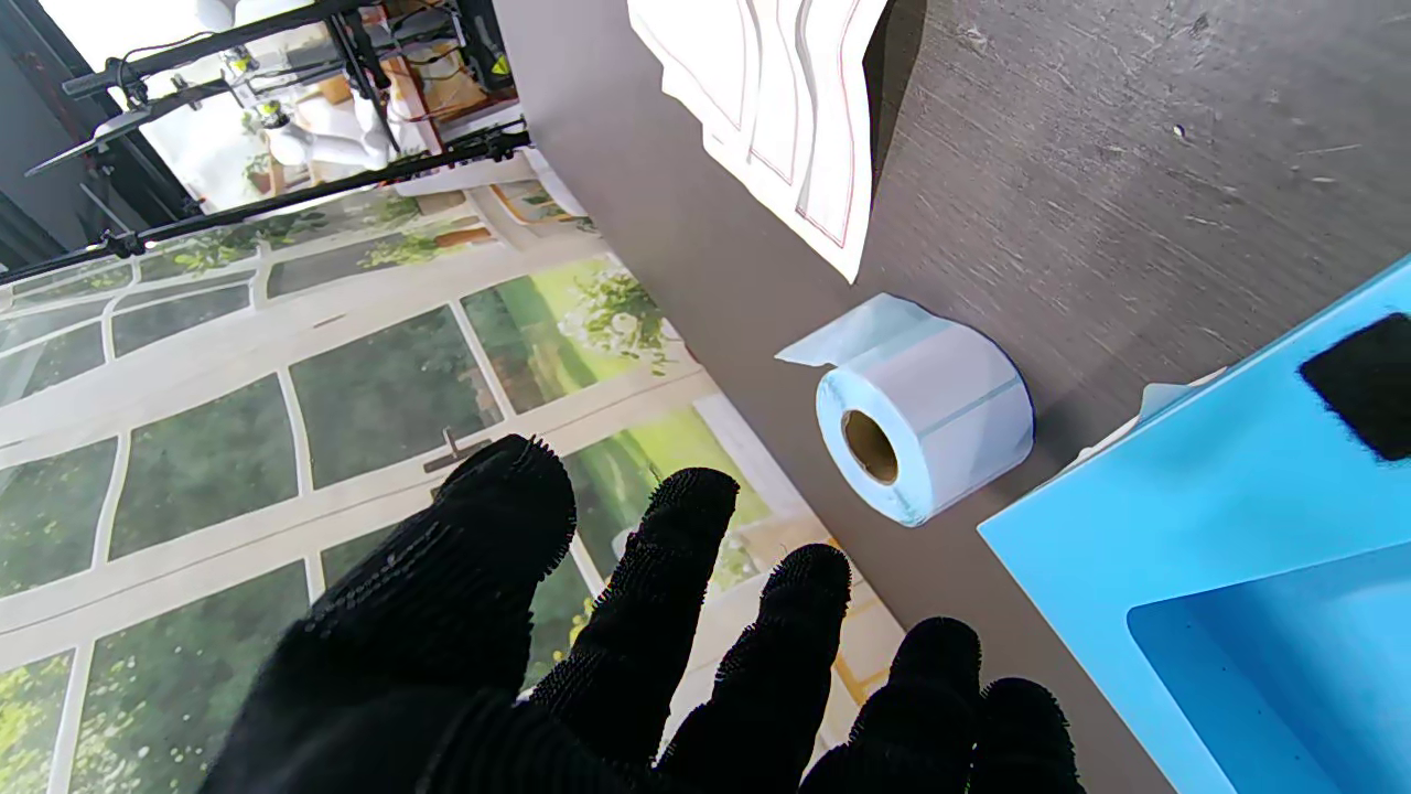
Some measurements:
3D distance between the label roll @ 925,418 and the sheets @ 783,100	19.4 centimetres
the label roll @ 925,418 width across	9.9 centimetres
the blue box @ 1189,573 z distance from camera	16.9 centimetres
